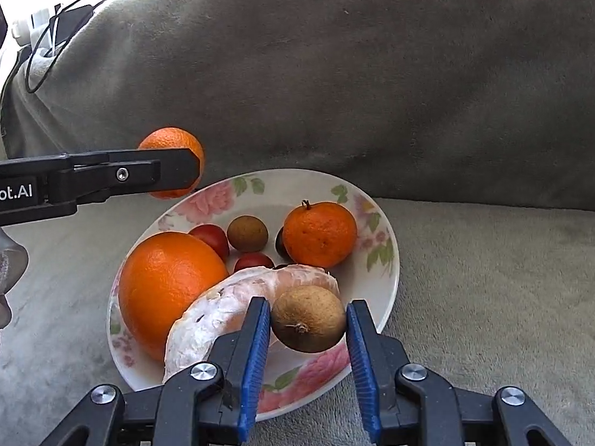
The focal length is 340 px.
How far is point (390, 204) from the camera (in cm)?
24.1
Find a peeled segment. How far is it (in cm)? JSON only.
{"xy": [216, 313], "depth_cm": 12.1}
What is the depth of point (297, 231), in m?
0.175
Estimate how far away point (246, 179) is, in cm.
24.6
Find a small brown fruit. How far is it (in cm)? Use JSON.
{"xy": [309, 321], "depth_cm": 10.8}
